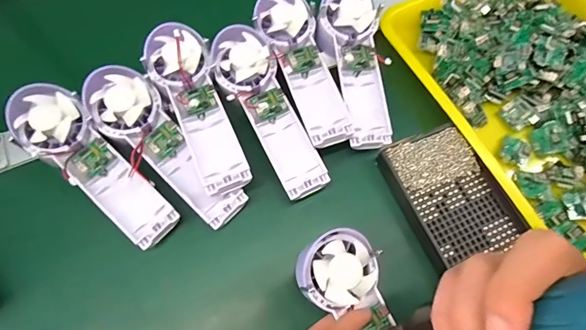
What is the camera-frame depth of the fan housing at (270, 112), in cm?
34.9
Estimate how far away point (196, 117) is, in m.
0.333
